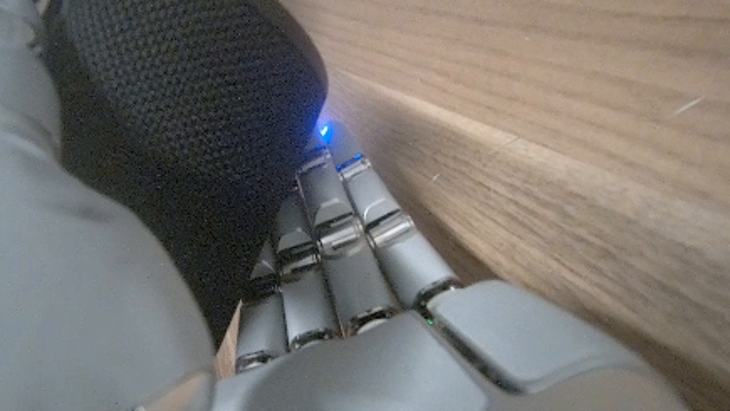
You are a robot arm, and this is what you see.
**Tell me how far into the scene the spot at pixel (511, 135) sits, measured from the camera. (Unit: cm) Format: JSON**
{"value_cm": 16.3}

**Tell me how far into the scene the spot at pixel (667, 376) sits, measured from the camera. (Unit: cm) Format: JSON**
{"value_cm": 11.1}

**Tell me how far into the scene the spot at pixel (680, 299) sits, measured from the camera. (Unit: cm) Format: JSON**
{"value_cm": 11.2}

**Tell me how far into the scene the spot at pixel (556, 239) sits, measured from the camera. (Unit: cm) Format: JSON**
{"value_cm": 14.1}

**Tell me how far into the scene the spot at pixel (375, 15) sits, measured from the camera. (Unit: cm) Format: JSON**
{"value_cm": 26.2}

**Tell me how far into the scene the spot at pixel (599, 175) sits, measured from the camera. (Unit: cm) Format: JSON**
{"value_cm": 13.4}

